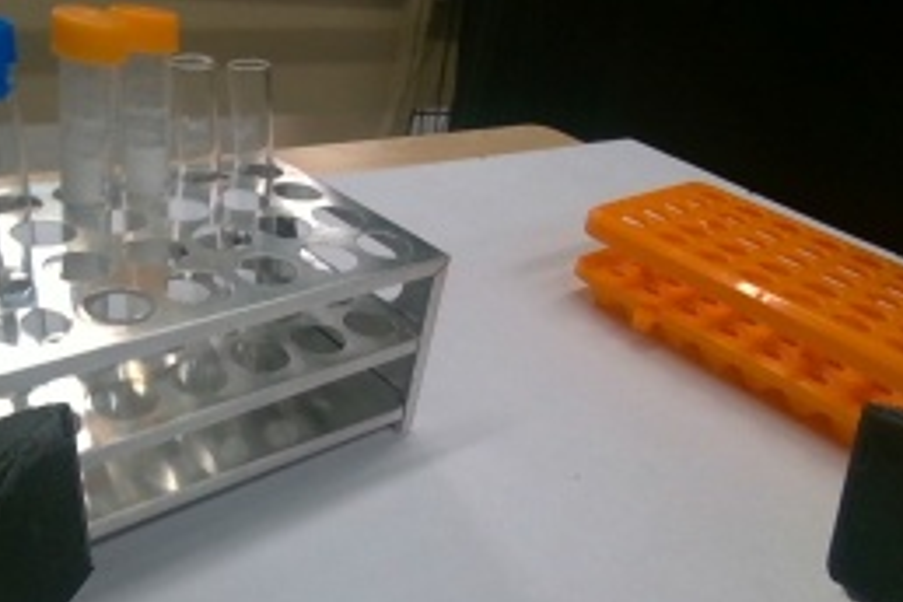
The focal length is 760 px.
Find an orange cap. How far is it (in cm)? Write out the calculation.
Pixel: (75, 47)
Endpoints: (54, 35), (127, 35)
Span in the image = 127 − 54 = 73 px
Physical span ≈ 2.0 cm
Depth = focal length × physical span ÷ span in the image = 760 × 2.0 ÷ 73 = 20.8 cm
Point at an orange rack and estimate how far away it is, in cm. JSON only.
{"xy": [806, 320], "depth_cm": 32.8}
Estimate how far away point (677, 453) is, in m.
0.315
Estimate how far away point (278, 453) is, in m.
0.252
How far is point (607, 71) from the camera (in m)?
1.428
